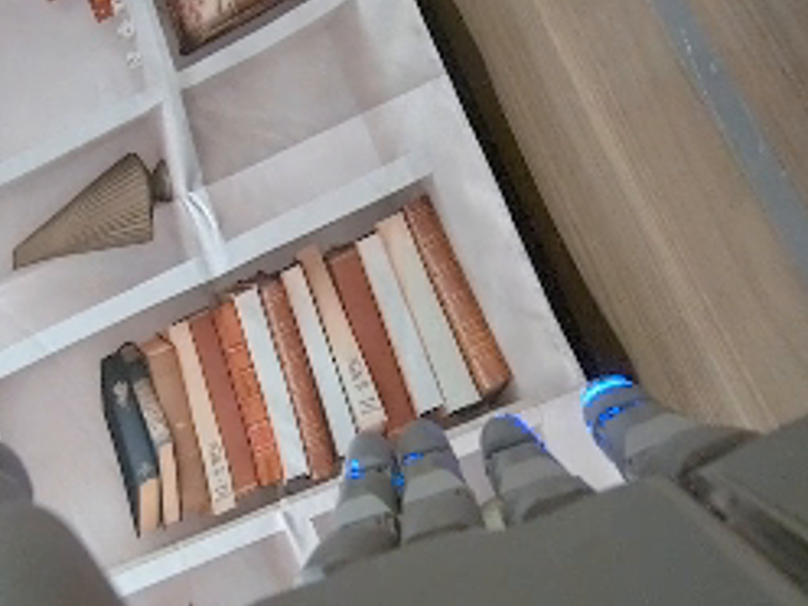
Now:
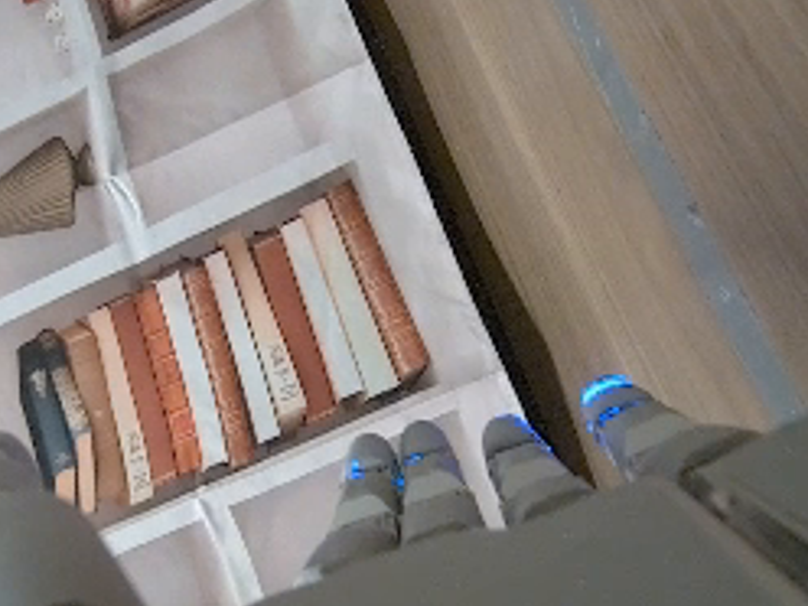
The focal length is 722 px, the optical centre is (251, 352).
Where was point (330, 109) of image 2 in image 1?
[406, 122]
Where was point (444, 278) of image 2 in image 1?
[525, 293]
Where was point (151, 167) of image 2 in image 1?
[227, 183]
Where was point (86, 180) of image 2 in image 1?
[162, 196]
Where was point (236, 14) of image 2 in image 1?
[308, 27]
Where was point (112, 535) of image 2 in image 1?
[194, 545]
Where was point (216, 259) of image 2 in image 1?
[293, 273]
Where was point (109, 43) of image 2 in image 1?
[181, 59]
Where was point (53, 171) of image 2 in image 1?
[130, 187]
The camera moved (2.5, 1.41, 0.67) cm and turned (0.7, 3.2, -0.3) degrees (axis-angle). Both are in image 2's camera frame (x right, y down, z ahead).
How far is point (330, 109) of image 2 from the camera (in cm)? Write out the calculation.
Match in image 1: (406, 122)
Lens distortion: small, but non-square pixels can throw off triangulation
Estimated depth ~ 48.3 cm
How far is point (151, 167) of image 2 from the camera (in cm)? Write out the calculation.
Match in image 1: (227, 183)
Lens distortion: small, but non-square pixels can throw off triangulation
Estimated depth ~ 50.7 cm
